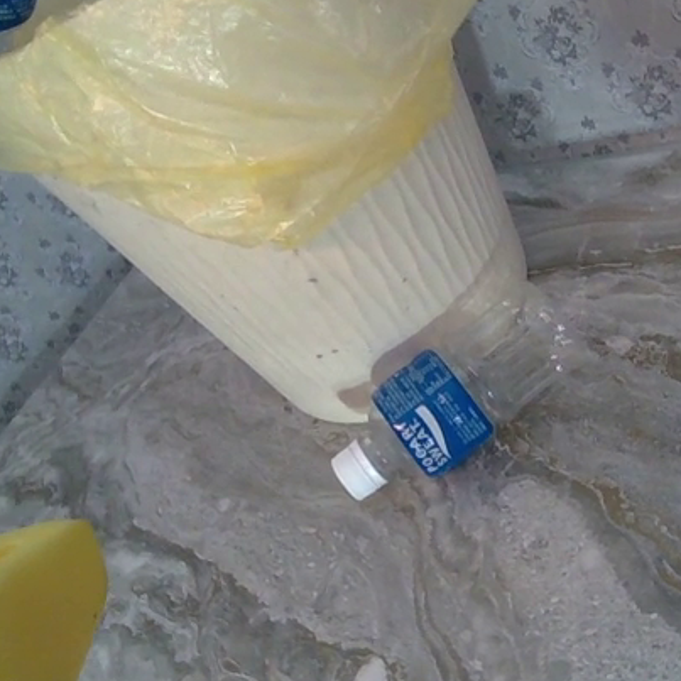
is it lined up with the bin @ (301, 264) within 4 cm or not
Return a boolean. false
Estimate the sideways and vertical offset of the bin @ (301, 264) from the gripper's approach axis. left: 6.1 cm, then down: 6.0 cm
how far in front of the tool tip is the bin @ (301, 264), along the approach 24.9 cm
